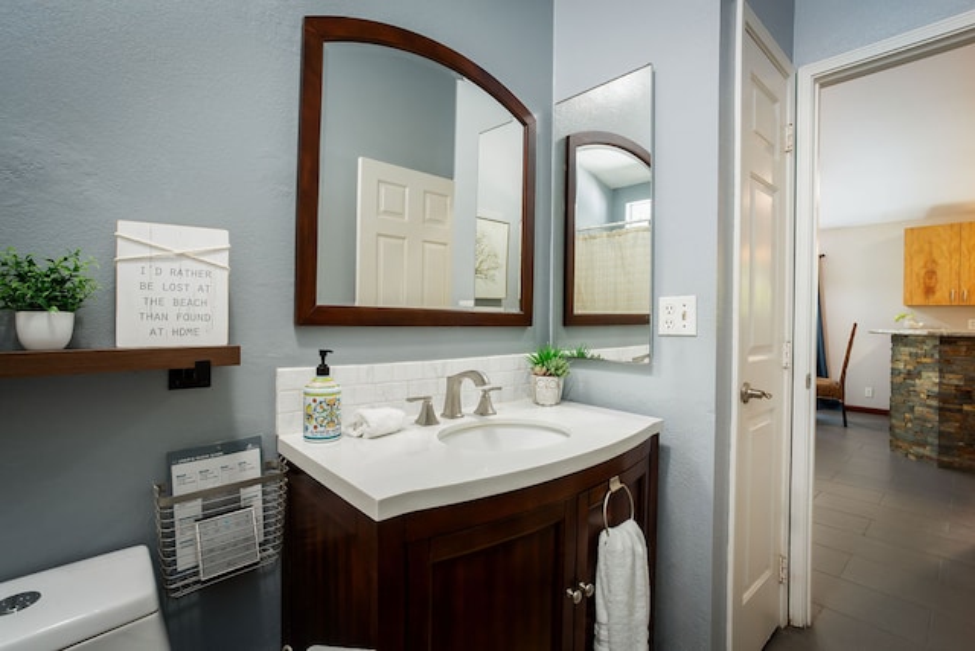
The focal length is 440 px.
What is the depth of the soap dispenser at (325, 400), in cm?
106.2
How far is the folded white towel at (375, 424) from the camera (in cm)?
111.4
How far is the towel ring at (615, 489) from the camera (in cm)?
109.6
